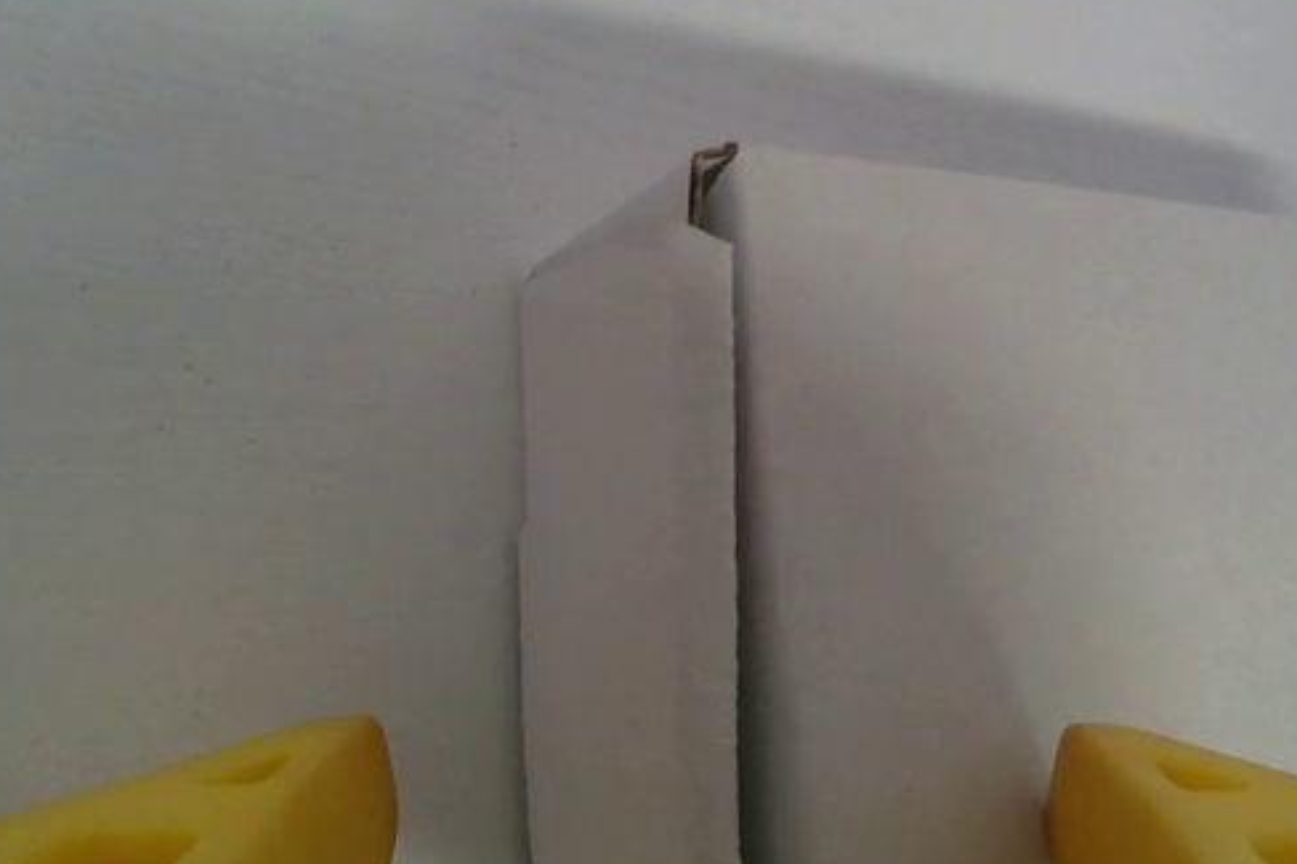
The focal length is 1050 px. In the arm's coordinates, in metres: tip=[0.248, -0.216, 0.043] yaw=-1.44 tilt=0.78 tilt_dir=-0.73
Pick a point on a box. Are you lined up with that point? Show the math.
Box: pixel (1088, 455)
Going straight down, the gripper lands at: (743, 774)
Gap right in the image ≈ 0.034 m
Gap up in the image ≈ 0.028 m
Image right, in the arm's axes = (cos(yaw), sin(yaw)) = (cos(-1.44), sin(-1.44)) = (0.130, -0.991)
Image up, in the arm's axes = (-sin(yaw), cos(yaw)) = (0.991, 0.130)
Move = gap right × image right + gap up × image up = 0.034 × (0.130, -0.991) + 0.028 × (0.991, 0.130) = (0.032, -0.030) m
Goal = tip + move = (0.248, -0.216) + (0.032, -0.030) = (0.280, -0.246) m
Distance to move = √(0.032² + (-0.030)²) = 0.044 m
Lined up (within 0.02 m)? 0.044 ≥ 0.02, so no
